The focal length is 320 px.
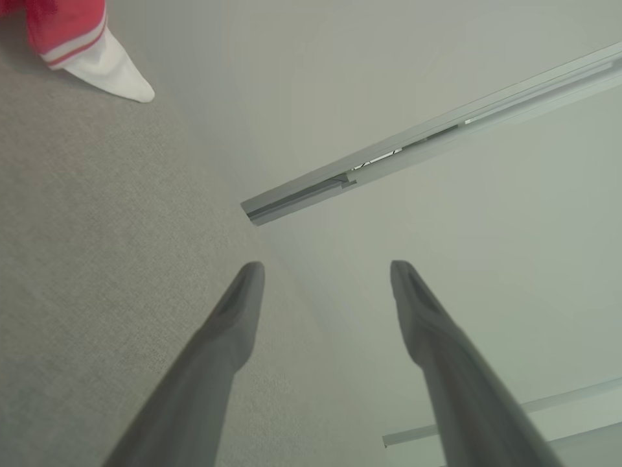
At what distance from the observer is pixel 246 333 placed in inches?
3.29

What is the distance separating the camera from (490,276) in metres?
0.793

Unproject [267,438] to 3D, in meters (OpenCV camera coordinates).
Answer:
(-0.035, 0.168, 0.265)

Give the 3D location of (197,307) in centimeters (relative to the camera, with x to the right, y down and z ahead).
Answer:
(-8.4, 5.5, 24.2)

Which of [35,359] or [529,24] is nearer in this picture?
[35,359]

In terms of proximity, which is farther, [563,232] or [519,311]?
[519,311]

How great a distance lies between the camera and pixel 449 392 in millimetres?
63

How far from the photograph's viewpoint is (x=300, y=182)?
686mm

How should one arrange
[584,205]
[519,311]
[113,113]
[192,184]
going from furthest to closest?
[519,311] > [584,205] > [192,184] > [113,113]

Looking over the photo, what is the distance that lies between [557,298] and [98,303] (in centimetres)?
101.1

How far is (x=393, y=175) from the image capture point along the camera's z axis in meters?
0.673

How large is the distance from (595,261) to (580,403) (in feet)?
1.936

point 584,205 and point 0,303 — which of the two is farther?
point 584,205

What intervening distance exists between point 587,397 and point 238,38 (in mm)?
1438

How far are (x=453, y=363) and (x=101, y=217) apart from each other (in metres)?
0.201

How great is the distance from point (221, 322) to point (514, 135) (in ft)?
2.374

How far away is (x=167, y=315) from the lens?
21.3cm

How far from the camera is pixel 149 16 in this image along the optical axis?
0.536m

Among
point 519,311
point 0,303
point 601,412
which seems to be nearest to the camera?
point 0,303

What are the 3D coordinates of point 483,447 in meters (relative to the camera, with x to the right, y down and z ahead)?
(0.029, 0.037, 0.052)

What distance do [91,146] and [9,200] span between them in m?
0.066

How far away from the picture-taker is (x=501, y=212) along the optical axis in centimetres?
70.2

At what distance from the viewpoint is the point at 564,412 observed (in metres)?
1.023
